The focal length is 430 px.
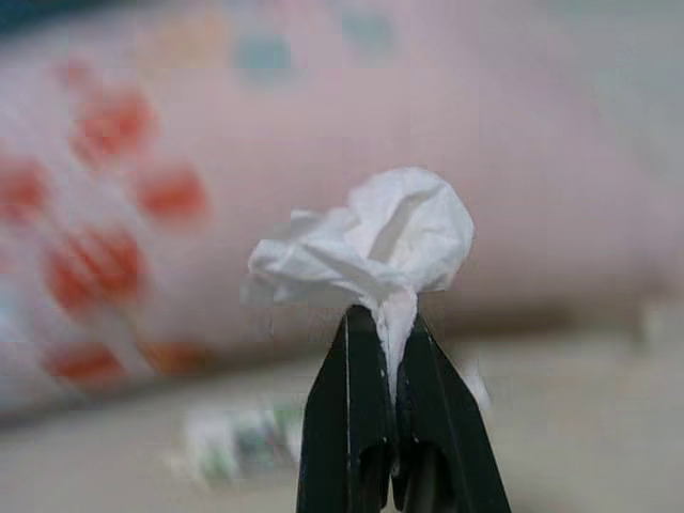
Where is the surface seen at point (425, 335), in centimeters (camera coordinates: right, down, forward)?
(1.6, 1.6, 8.0)

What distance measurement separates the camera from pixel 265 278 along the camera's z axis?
102mm

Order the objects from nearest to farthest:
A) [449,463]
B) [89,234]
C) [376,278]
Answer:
[449,463] < [376,278] < [89,234]

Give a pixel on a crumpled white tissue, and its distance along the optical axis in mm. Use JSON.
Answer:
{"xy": [368, 241], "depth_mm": 97}

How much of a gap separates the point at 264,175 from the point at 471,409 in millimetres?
125

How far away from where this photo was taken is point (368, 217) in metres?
0.102

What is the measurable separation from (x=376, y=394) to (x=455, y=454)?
15mm

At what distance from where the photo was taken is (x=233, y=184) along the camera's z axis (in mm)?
168

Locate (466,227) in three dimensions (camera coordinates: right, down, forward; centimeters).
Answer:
(3.0, -0.5, 10.4)

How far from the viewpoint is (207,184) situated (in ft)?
0.546

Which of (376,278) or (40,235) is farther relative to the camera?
(40,235)

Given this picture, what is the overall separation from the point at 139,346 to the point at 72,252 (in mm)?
50

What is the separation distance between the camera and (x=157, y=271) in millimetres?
172

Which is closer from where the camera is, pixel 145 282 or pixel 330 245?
pixel 330 245

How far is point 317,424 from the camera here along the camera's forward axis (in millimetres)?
67

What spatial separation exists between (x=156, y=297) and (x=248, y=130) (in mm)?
77

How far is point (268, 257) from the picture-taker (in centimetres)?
9.9

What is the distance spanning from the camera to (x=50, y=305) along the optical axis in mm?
174
